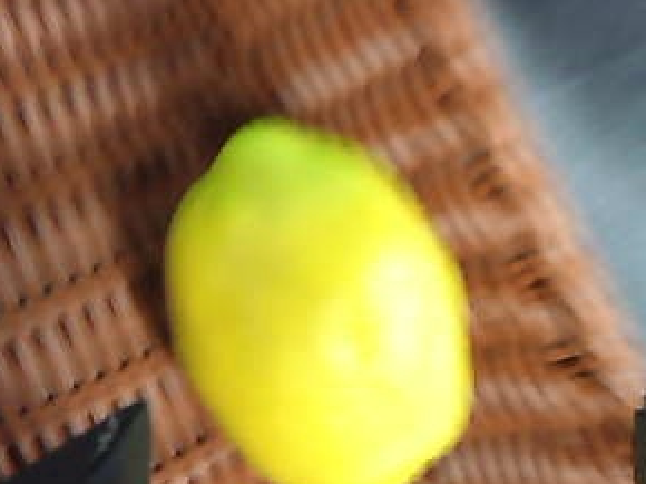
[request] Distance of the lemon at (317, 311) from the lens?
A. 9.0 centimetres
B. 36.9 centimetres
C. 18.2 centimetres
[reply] C.
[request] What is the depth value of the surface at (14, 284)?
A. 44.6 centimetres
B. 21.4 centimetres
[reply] B.
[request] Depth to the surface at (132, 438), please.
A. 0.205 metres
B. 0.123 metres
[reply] B.
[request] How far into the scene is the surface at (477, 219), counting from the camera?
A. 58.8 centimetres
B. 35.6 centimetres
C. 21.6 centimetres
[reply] C.
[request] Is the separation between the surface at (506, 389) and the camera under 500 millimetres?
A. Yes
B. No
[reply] A.
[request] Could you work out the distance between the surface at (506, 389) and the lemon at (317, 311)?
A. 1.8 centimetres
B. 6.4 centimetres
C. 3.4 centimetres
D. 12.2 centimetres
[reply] B.
